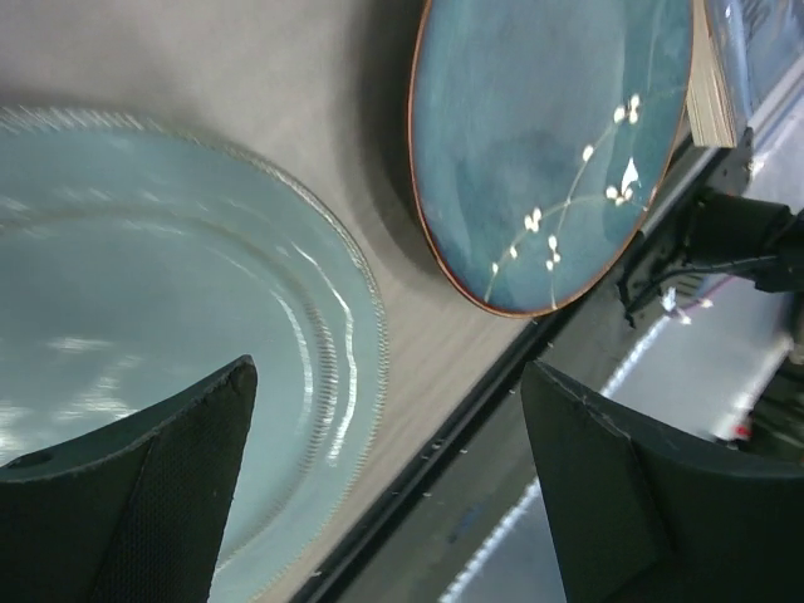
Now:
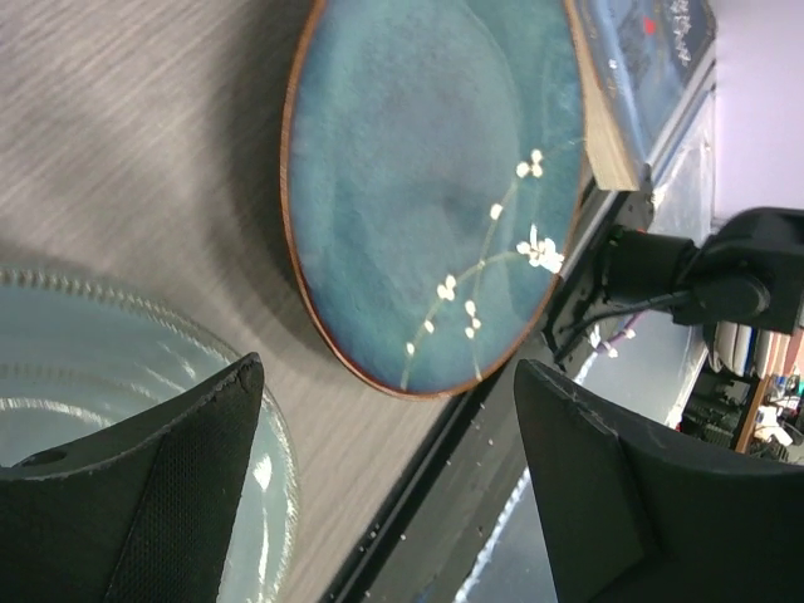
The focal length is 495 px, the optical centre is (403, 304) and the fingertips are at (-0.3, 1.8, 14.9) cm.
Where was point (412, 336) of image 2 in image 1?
[498, 257]
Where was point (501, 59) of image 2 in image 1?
[612, 4]
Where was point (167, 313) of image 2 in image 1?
[306, 195]
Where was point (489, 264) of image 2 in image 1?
[574, 204]
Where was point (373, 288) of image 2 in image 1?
[469, 206]
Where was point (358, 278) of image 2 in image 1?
[458, 197]
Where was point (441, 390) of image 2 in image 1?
[520, 311]
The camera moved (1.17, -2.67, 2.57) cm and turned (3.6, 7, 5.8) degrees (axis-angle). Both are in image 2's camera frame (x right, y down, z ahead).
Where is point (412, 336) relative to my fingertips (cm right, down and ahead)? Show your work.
Same point in image 1: (498, 257)
Lens distortion: small
Corrected for the turn = (498, 257) rotated by (-3.6, -7, -5.8) degrees = (433, 283)
Parallax in y = 283 - 336 = -53 px
Pixels from centre = 283 - 304 = -21 px
Depth = (focal length × move down - pixels from centre × move ahead) / parallax = (495 × (-2.67) - (-21) × 2.57) / (-53) = (-1321.65 - (-53.97)) / (-53) = -1267.68 / (-53) = 23.9 cm
Right of the camera = (x - centre x) × depth / focal length = (412 - 403) × 23.9 / 495 = 0.4 cm
Down from the camera = (y - centre y) × depth / focal length = (336 - 304) × 23.9 / 495 = 1.5 cm
From the fingertips = (right, down, depth) - fingertips = (0.4, 1.5, 23.9) - (-0.3, 1.8, 14.9) = (0.7, -0.3, 9.0) cm
Would closing now pinch that exact spot? no
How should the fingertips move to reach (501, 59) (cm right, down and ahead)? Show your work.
Same point in image 1: (612, 4)
Lens distortion: small, but there's too little parallax to triangulate reliably
Depth by eye ≈ 26.7 cm
Right of the camera = (x - centre x) × depth / focal length = (501 - 403) × 26.7 / 495 = 5.3 cm
Down from the camera = (y - centre y) × depth / focal length = (59 - 304) × 26.7 / 495 = -13.2 cm
From the fingertips = (right, down, depth) - fingertips = (5.3, -13.2, 26.7) - (-0.3, 1.8, 14.9) = (5.6, -15.0, 11.8) cm
Would closing now pinch that exact spot? no
